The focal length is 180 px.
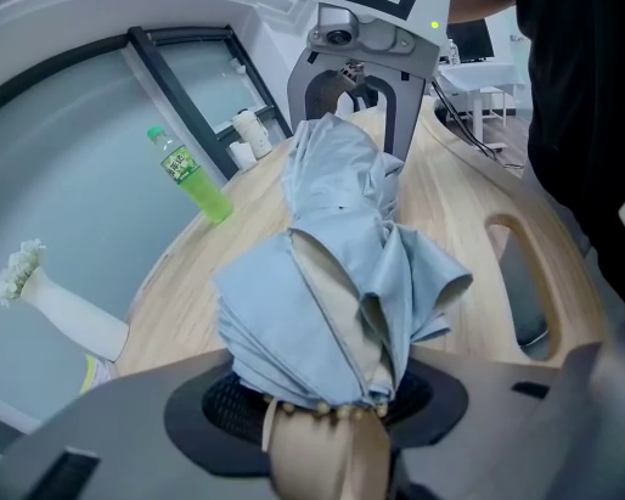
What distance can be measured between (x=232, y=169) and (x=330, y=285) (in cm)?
121.9

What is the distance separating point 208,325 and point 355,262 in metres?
0.20

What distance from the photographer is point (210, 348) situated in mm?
167

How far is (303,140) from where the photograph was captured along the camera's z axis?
0.476ft

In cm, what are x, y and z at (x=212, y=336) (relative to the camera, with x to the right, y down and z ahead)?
(-11.1, 9.6, 17.8)

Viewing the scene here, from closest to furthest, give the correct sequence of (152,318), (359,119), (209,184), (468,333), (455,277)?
1. (455,277)
2. (468,333)
3. (152,318)
4. (209,184)
5. (359,119)

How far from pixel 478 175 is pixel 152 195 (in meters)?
1.13

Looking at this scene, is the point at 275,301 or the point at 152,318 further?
the point at 152,318

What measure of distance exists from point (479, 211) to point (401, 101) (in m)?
0.12

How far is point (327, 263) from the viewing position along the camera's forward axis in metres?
0.08

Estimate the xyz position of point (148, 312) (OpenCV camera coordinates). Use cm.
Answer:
(-33.5, 12.9, 29.3)

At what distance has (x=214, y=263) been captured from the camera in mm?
282

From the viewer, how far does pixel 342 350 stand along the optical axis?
0.06 metres

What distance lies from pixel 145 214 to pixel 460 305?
1079 millimetres

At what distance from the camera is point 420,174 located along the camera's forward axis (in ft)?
0.66

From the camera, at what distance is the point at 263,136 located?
651 millimetres

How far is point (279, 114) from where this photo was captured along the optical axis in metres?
1.49

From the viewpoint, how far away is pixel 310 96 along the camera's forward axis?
13.9 cm

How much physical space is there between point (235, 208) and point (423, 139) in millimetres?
416

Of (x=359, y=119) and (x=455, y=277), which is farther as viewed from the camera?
(x=359, y=119)

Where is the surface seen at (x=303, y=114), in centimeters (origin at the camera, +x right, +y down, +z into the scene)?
(-0.9, -12.7, 14.8)

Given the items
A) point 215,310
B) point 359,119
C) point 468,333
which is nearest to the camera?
point 468,333

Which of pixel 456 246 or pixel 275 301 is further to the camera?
pixel 456 246
